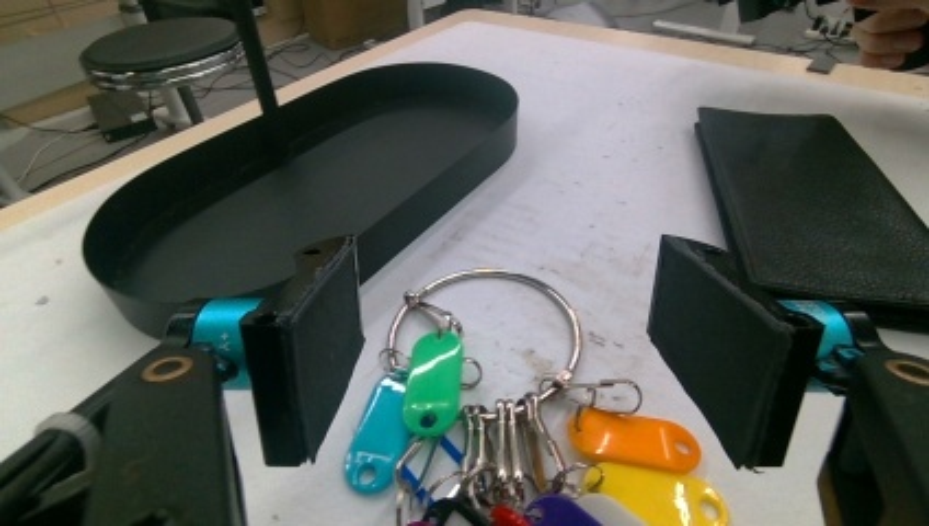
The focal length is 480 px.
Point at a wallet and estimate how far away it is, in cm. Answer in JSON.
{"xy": [827, 233], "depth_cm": 23.9}
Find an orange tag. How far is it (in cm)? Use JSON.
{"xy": [623, 439], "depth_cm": 17.4}
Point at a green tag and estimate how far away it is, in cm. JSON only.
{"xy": [434, 380], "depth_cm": 18.6}
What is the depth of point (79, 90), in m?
1.968
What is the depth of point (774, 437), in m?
0.074
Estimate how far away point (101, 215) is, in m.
0.252
